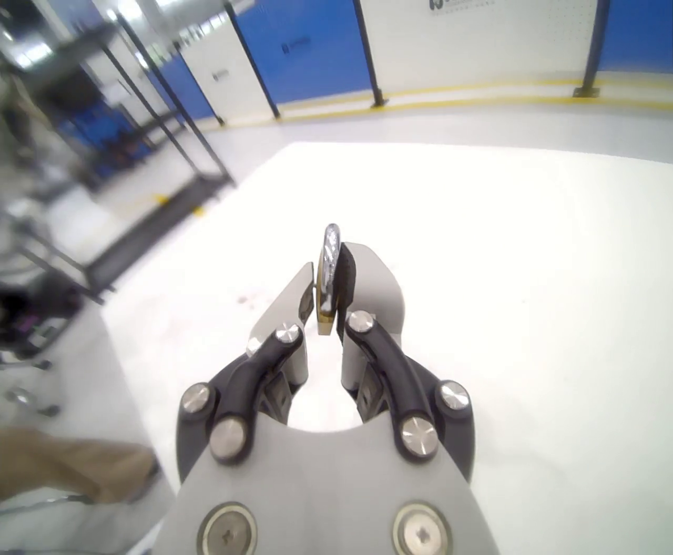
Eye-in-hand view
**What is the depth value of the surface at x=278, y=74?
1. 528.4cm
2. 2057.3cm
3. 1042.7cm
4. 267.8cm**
4. 267.8cm

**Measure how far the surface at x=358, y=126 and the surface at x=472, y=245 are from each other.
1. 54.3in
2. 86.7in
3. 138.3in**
2. 86.7in

